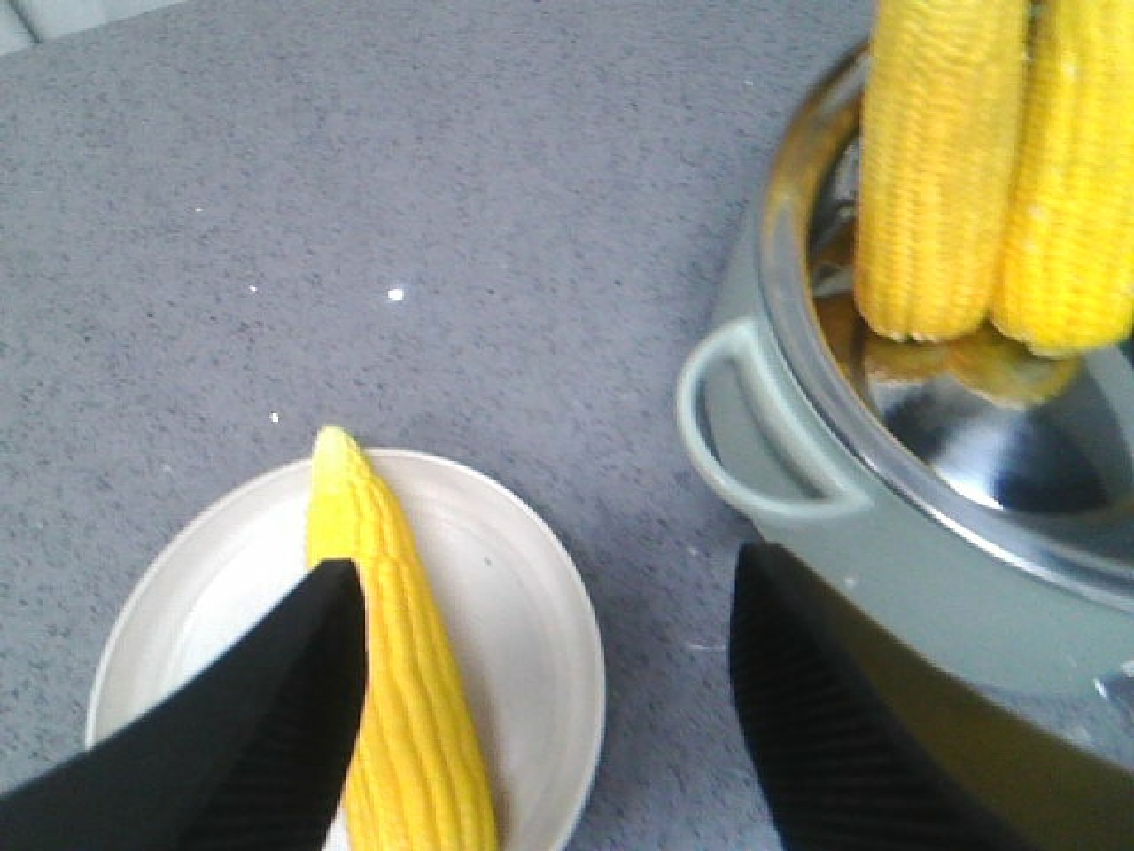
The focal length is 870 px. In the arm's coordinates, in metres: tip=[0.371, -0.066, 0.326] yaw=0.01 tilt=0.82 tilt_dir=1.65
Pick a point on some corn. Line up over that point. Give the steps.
Corn: pixel (943, 101)
Spot straight below the gripper: (576, 729)
Offset right in the picture ≈ 0.120 m
Offset up in the picture ≈ 0.177 m
Picture right, in the arm's axes = (cos(yaw), sin(yaw)) = (cos(0.01), sin(0.01)) = (1.000, 0.010)
Picture up, in the arm's axes = (-sin(yaw), cos(yaw)) = (-0.010, 1.000)
Move = offset right * picture right + offset up * picture up = 0.120 * (1.000, 0.010) + 0.177 * (-0.010, 1.000) = (0.118, 0.178) m
Target = tip + move = (0.371, -0.066) + (0.118, 0.178) = (0.489, 0.112) m
Length of the move = sqrt(0.118^2 + 0.178^2) = 0.214 m
Already lined up (within 0.02 m)? 0.214 >= 0.02, so no
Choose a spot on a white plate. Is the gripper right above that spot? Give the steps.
White plate: pixel (514, 601)
Spot straight below the gripper: (576, 729)
Offset right in the picture ≈ -0.026 m
Offset up in the picture ≈ 0.049 m
Picture right, in the arm's axes = (cos(yaw), sin(yaw)) = (cos(0.01), sin(0.01)) = (1.000, 0.010)
Picture up, in the arm's axes = (-sin(yaw), cos(yaw)) = (-0.010, 1.000)
Move = offset right * picture right + offset up * picture up = -0.026 * (1.000, 0.010) + 0.049 * (-0.010, 1.000) = (-0.026, 0.049) m
Target = tip + move = (0.371, -0.066) + (-0.026, 0.049) = (0.345, -0.017) m
Length of the move = sqrt((-0.026)^2 + 0.049^2) = 0.055 m
Lined up (within 0.02 m)? 0.055 >= 0.02, so no
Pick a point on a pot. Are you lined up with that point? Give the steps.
Pot: pixel (963, 506)
Spot straight below the gripper: (576, 729)
Offset right in the picture ≈ 0.111 m
Offset up in the picture ≈ 0.051 m
Picture right, in the arm's axes = (cos(yaw), sin(yaw)) = (cos(0.01), sin(0.01)) = (1.000, 0.010)
Picture up, in the arm's axes = (-sin(yaw), cos(yaw)) = (-0.010, 1.000)
Move = offset right * picture right + offset up * picture up = 0.111 * (1.000, 0.010) + 0.051 * (-0.010, 1.000) = (0.110, 0.052) m
Target = tip + move = (0.371, -0.066) + (0.110, 0.052) = (0.481, -0.014) m
Length of the move = sqrt(0.110^2 + 0.052^2) = 0.122 m
Lined up (within 0.02 m)? 0.122 >= 0.02, so no
